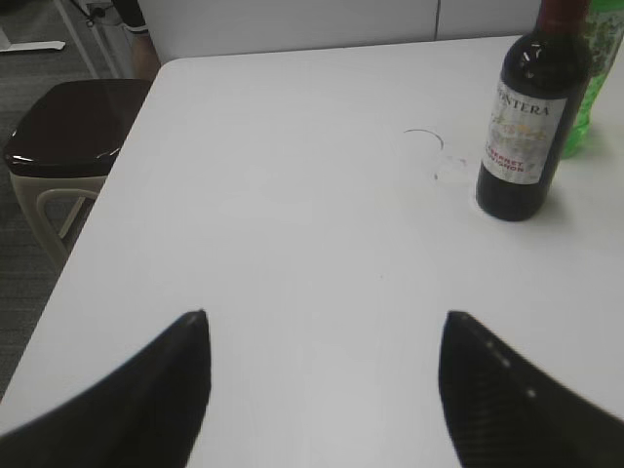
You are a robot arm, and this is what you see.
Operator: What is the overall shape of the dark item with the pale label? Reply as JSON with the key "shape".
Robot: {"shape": "cylindrical"}
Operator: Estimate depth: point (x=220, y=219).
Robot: 0.460 m
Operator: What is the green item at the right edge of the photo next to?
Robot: It is next to the dark wine bottle, just behind it.
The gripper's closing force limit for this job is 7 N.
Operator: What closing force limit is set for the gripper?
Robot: 7 N
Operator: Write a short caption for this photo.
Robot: Bottles on a white table
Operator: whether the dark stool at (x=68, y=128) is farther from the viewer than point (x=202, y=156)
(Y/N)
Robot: Y
